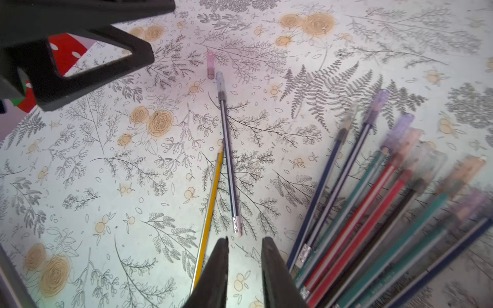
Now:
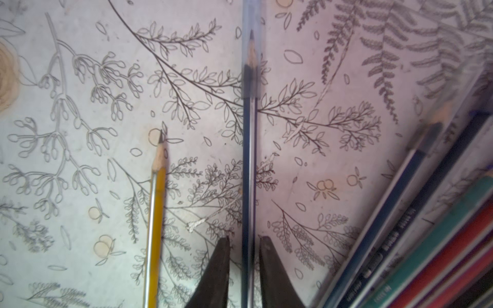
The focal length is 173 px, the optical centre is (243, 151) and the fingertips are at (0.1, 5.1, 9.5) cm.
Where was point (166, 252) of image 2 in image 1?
[218, 196]
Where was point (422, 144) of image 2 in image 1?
[338, 137]
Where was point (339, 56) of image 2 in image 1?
[298, 108]
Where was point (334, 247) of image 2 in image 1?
[306, 193]
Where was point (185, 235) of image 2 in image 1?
[228, 186]
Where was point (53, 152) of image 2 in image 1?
[177, 150]
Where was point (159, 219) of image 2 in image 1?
[217, 178]
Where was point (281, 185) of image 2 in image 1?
[276, 161]
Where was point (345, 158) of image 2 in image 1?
[306, 148]
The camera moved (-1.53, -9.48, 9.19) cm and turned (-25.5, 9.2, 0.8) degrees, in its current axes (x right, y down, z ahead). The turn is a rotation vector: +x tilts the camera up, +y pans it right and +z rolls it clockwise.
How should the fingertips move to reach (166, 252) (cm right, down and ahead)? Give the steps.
In image 1: (218, 196)
Lens distortion: small
Without the rotation = (218, 196) rotated by (25.5, -9.2, -0.8) degrees = (189, 118)
Parallax in y = 118 − 252 = -134 px
Pixels from centre = 118 − 151 = -33 px
Depth = (focal length × move down − pixels from centre × move ahead) ÷ parallax = (173 × (-9.48) − (-33) × 9.19) ÷ (-134) = (-1640.04 − (-303.27)) ÷ (-134) = -1336.77 ÷ (-134) = 10.0 cm
Right of the camera ≈ -4.5 cm
Down from the camera ≈ 5.5 cm
Offset = (right, down, depth) − fingertips = (-4.5, 5.5, 10.0) − (0.1, 5.1, 9.5) = (-4.6, 0.4, 0.5) cm
Is that point where the fingertips would close? maybe
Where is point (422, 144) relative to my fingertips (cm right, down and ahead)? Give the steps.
In image 1: (338, 137)
Lens distortion: small
Without the rotation = (338, 137) rotated by (25.5, -9.2, -0.8) degrees = (314, 54)
Parallax in x = 314 − 422 = -108 px
Pixels from centre = 314 − 243 = 71 px
Depth = (focal length × move right − pixels from centre × move ahead) ÷ parallax = (173 × (-1.53) − 71 × 9.19) ÷ (-108) = (-264.69 − 652.49) ÷ (-108) = -917.18 ÷ (-108) = 8.5 cm
Right of the camera = (x − centre x) × depth ÷ focal length = (422 − 243) × 8.5 ÷ 173 = 8.8 cm
Down from the camera = (y − centre y) × depth ÷ focal length = (144 − 151) × 8.5 ÷ 173 = -0.3 cm
Offset = (right, down, depth) − fingertips = (8.8, -0.3, 8.5) − (0.1, 5.1, 9.5) = (8.7, -5.4, -1.0) cm
Is that point where the fingertips would close? no
